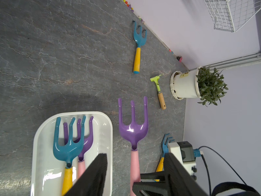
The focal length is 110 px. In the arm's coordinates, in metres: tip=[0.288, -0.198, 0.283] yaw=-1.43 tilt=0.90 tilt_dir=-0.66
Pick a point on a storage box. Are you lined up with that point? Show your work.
Storage box: at (108, 129)
Going straight down, the gripper lands at: (133, 158)
Error right in the picture ≈ 0.093 m (measured parallel to the ground, though from here the point appears left of the landing spot)
Error up in the picture ≈ -0.011 m (measured parallel to the ground, though from here the point appears above the landing spot)
Picture right, in the arm's axes = (cos(yaw), sin(yaw)) = (cos(-1.43), sin(-1.43)) = (0.140, -0.990)
Picture up, in the arm's axes = (-sin(yaw), cos(yaw)) = (0.990, 0.140)
Move = error right × picture right + error up × picture up = 0.093 × (0.140, -0.990) + (-0.011) × (0.990, 0.140) = (0.002, -0.094) m
Goal = tip + move = (0.288, -0.198) + (0.002, -0.094) = (0.290, -0.292) m
Distance to move = √(0.002² + (-0.094)²) = 0.094 m
Lined up (within 0.02 m)? 0.094 ≥ 0.02, so no
